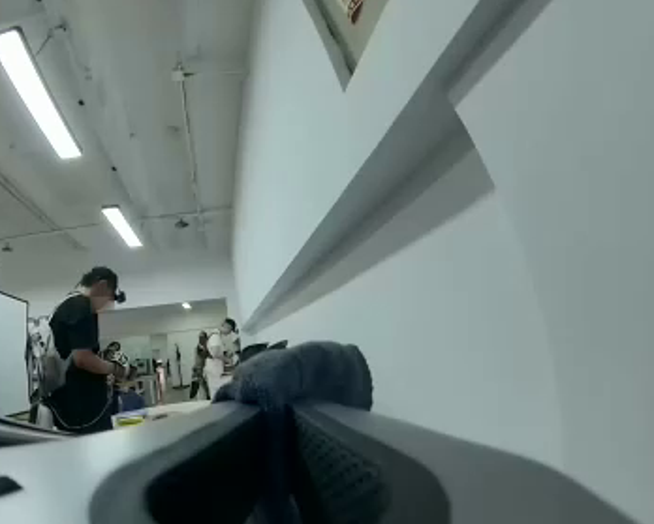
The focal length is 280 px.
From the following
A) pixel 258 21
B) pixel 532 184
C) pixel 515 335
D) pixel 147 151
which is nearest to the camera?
pixel 532 184

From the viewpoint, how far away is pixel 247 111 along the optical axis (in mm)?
1916

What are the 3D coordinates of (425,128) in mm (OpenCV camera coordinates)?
(204, -266, 535)

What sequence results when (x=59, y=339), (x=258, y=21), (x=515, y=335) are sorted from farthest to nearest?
1. (x=258, y=21)
2. (x=59, y=339)
3. (x=515, y=335)

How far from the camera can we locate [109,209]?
2.554 m

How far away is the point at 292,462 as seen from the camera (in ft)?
0.330

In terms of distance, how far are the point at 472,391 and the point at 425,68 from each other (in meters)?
0.650

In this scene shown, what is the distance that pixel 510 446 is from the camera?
486 mm

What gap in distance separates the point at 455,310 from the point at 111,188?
3.712 metres

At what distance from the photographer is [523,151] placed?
334 mm

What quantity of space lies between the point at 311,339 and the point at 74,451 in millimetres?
1632

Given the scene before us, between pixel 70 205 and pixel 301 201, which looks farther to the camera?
pixel 70 205

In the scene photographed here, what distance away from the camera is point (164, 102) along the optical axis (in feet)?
6.588

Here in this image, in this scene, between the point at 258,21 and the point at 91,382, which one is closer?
the point at 91,382

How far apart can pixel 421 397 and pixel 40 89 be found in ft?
8.467

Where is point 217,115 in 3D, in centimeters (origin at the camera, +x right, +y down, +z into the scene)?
(-94.0, -131.1, 220.0)

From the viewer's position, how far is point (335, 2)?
0.666 m

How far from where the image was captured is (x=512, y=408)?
0.492 m

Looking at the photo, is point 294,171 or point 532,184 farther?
point 294,171

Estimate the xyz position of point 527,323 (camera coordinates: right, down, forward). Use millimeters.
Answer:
(368, 111, 470)

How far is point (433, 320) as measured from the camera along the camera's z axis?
2.321ft

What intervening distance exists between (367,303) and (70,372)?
1.519m

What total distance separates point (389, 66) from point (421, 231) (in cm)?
39.5
